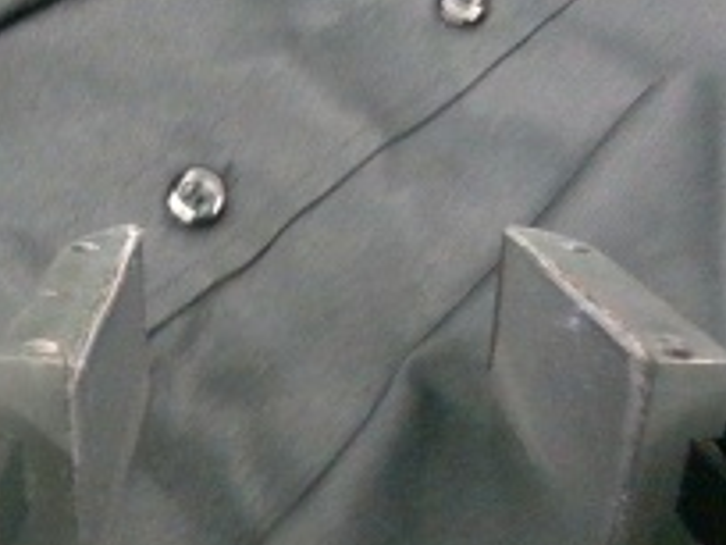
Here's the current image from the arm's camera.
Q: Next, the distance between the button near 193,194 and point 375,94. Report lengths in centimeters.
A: 3.9
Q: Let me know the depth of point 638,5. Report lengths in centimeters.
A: 15.8
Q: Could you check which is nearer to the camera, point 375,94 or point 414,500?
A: point 414,500
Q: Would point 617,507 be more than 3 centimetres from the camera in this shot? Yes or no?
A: yes
